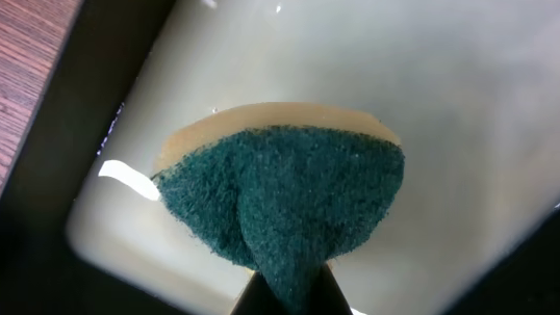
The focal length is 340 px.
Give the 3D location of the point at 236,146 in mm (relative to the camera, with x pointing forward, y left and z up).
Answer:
(79, 10, 3)

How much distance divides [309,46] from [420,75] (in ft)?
0.140

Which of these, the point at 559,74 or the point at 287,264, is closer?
the point at 287,264

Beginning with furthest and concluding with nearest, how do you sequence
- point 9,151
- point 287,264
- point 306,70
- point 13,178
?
point 9,151 > point 306,70 > point 13,178 > point 287,264

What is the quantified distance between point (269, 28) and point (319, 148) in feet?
0.209

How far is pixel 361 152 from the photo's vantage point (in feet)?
0.260

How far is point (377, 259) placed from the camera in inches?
6.00

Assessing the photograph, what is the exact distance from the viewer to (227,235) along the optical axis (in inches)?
3.27

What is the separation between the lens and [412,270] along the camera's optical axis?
153 millimetres

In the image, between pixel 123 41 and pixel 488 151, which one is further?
pixel 488 151

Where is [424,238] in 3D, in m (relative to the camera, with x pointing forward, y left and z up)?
(0.147, -0.064, -0.036)

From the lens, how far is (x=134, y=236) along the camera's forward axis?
15.5 centimetres

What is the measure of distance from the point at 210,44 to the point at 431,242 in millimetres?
124

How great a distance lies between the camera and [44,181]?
0.117 m

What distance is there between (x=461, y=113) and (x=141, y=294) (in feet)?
0.535

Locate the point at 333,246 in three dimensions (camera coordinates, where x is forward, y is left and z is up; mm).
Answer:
(82, -13, -22)

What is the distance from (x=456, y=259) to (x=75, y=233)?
0.566 feet

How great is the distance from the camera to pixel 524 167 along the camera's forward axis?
0.437 ft

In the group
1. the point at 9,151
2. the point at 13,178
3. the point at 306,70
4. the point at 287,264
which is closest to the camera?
the point at 287,264

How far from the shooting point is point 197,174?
8.0 centimetres

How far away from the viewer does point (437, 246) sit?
5.83 inches

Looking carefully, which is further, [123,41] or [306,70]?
[306,70]
